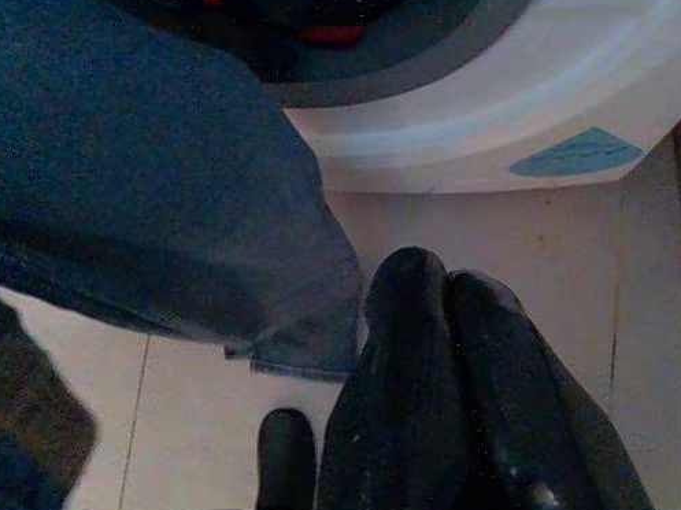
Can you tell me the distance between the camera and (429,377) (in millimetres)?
63

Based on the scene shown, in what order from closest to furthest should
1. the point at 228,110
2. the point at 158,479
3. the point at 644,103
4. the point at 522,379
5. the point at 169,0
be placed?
the point at 522,379 → the point at 228,110 → the point at 644,103 → the point at 169,0 → the point at 158,479

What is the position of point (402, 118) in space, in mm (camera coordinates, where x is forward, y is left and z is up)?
(422, -47, 103)

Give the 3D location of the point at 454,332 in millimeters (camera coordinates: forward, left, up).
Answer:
(75, -15, -11)

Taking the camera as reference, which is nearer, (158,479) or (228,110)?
(228,110)

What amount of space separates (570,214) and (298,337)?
13.31 inches

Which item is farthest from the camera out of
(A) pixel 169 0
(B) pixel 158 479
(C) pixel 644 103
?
(B) pixel 158 479

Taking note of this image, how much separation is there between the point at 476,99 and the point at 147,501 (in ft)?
1.96

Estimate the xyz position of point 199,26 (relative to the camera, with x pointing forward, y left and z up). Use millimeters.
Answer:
(440, 110, 179)

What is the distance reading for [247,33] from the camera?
0.43m

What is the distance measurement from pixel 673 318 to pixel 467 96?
0.39 metres

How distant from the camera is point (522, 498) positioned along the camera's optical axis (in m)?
0.06

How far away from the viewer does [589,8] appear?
26.3cm

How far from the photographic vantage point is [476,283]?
8.4cm

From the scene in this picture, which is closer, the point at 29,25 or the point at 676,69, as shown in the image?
the point at 29,25

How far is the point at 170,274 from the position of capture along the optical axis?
28.4 centimetres

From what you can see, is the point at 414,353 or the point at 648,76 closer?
the point at 414,353

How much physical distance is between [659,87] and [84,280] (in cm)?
32.5

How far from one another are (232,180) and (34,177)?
0.305ft

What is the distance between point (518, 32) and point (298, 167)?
0.14 m

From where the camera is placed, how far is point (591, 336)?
0.61 meters

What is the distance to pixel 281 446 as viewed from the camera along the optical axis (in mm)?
617

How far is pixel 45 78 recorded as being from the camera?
0.649 feet
